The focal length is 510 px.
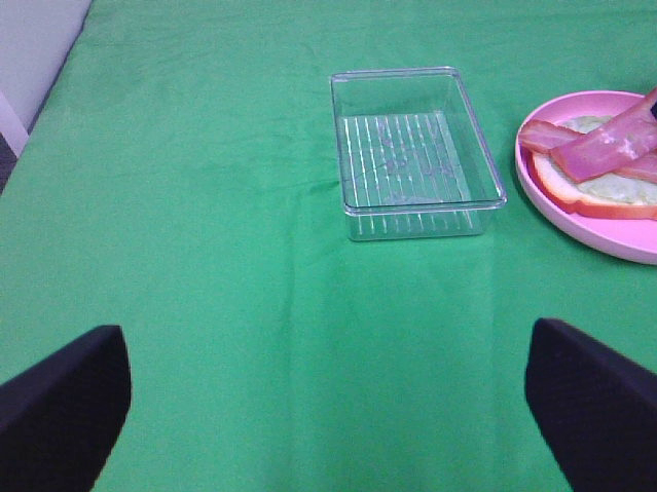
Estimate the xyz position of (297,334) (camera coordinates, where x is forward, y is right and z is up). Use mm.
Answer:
(394, -24, -68)

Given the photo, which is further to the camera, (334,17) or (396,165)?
(334,17)

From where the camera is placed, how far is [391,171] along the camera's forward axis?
50.1cm

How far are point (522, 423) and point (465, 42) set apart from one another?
1.563 ft

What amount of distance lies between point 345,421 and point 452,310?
0.399 feet

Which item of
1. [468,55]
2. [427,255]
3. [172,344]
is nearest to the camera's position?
[172,344]

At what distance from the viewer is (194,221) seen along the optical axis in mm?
464

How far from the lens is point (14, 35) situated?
53.6cm

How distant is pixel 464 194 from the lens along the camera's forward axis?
1.576ft

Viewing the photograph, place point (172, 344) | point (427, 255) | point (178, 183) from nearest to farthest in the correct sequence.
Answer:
point (172, 344) → point (427, 255) → point (178, 183)

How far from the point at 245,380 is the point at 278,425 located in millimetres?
41

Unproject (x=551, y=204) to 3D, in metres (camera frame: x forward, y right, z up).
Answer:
(0.435, 0.190, 0.035)

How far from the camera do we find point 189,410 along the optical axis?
14.21 inches

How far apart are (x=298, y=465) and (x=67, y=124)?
1.424 feet

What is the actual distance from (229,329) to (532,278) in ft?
0.816

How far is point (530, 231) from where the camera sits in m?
0.453

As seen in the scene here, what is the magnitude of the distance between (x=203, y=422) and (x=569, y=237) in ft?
1.103

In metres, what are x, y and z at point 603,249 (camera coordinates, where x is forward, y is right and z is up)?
(0.424, 0.226, -0.002)

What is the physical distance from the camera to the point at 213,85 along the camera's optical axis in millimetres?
590

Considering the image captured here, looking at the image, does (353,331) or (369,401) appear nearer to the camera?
(369,401)

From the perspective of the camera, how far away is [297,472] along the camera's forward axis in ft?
1.103

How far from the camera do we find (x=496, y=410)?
358 millimetres

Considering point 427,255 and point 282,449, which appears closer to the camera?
point 282,449
